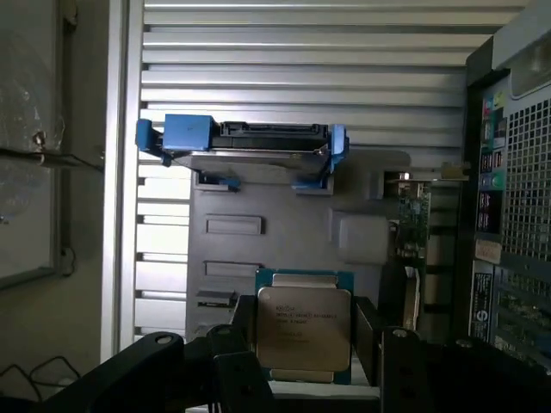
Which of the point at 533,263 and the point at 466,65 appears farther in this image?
the point at 466,65

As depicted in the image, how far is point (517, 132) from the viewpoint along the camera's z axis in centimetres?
26.1

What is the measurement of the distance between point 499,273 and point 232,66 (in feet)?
1.069

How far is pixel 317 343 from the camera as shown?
5.32 inches

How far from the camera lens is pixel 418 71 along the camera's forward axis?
0.333 m

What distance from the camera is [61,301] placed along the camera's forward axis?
3.976 feet

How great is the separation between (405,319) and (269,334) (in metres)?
0.163

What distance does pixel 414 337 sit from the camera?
0.098 m

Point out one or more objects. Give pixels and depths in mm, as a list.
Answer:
- grey parts tray [284,215]: 336 mm
- cpu [303,331]: 136 mm

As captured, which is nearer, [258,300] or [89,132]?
[258,300]

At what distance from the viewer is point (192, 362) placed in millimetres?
95

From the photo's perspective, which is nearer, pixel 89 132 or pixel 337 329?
pixel 337 329

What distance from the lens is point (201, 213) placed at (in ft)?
1.123

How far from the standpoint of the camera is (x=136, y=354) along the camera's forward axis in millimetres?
87

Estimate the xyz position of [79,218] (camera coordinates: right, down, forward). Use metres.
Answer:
(-0.693, 0.027, 1.195)

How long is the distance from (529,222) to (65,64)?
1395 mm

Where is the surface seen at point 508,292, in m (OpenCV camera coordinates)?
(0.207, 0.073, 0.296)

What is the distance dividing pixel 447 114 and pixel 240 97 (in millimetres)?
207
